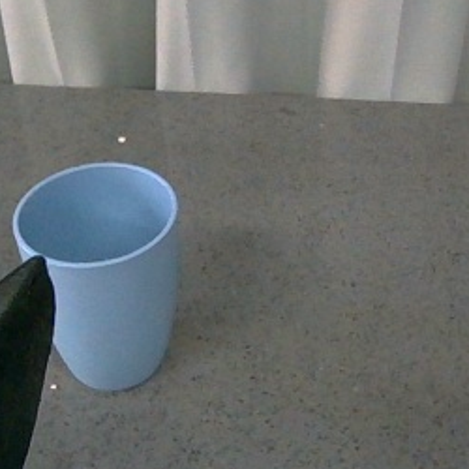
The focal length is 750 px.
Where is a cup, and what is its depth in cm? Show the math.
Position in the image: (98, 222)
Edge pixels: (96, 164), (96, 387)
Size in the image = 387 − 164 = 223 px
True size ≈ 11.9 cm
Depth = focal length × true size / size in the image = 750 × 11.9 / 223 = 40.0 cm
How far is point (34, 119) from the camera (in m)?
0.645
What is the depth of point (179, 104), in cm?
67.6
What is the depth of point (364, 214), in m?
0.546
